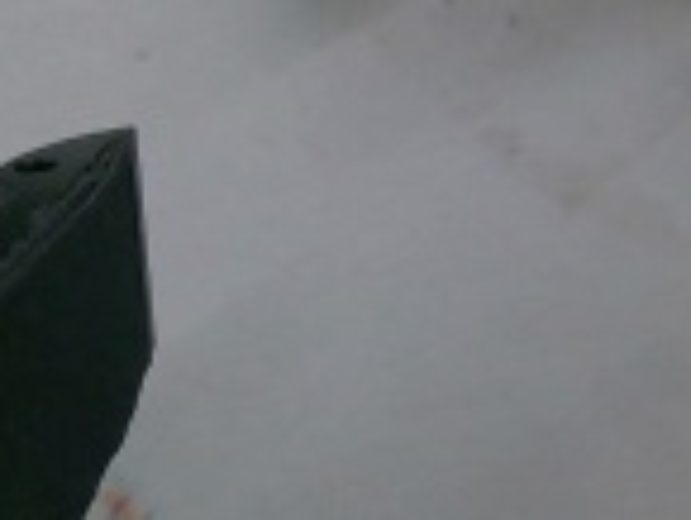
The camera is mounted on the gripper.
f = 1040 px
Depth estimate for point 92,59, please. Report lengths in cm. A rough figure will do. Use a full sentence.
The estimated depth of point 92,59 from the camera is 21 centimeters.
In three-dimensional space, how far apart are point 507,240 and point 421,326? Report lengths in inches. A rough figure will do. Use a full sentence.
In the real scene, point 507,240 and point 421,326 are separated by 1 inch, point to point.
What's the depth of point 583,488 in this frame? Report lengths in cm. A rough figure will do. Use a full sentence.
From the viewpoint of this photo, point 583,488 is 16 centimeters away.
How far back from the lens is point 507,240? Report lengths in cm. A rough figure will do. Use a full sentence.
Along the camera's viewing axis, point 507,240 is 18 centimeters out.
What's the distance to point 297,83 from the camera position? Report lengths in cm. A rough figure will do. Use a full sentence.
Point 297,83 lies at roughly 20 centimeters from the camera.
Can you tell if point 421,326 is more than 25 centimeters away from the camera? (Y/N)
N
